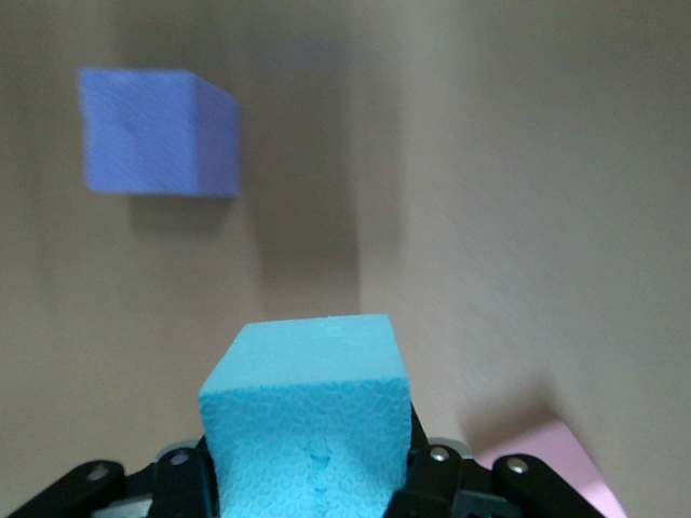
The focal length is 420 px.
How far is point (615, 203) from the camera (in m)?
0.237
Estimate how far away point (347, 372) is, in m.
0.120
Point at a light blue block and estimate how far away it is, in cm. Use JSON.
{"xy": [306, 398], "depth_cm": 11.6}
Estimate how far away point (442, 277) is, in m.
0.255
